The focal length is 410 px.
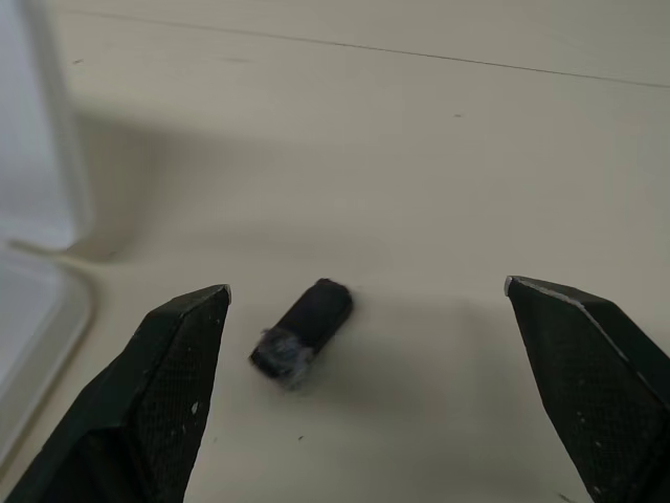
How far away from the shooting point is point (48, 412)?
0.13 metres

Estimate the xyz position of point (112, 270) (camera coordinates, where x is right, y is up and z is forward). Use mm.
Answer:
(-81, -7, 153)

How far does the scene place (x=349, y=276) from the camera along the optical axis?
15.2 centimetres

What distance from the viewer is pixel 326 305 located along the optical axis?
5.37 inches

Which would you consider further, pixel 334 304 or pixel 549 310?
pixel 334 304

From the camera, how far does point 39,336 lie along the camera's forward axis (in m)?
0.14

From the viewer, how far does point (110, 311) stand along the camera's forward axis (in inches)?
5.75

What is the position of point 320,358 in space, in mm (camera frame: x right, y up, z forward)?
(-3, -36, 137)

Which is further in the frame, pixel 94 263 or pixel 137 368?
pixel 94 263

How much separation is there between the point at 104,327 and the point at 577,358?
0.467 ft

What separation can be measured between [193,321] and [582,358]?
0.07 metres

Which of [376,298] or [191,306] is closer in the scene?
[191,306]

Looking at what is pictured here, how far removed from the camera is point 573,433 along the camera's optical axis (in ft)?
0.25

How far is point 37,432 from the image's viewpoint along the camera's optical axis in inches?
4.97

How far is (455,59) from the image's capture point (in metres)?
0.23

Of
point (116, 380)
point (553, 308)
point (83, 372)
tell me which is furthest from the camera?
point (83, 372)

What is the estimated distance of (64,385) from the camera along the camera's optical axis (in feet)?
0.44

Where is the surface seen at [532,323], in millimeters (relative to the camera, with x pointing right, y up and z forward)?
(45, -16, 92)

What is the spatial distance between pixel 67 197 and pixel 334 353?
0.11 metres

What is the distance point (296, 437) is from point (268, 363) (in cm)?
2.3

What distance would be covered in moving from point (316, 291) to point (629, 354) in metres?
0.09

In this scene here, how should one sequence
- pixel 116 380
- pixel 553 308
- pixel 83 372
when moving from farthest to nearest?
pixel 83 372 > pixel 553 308 > pixel 116 380

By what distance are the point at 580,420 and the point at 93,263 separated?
15.8 cm
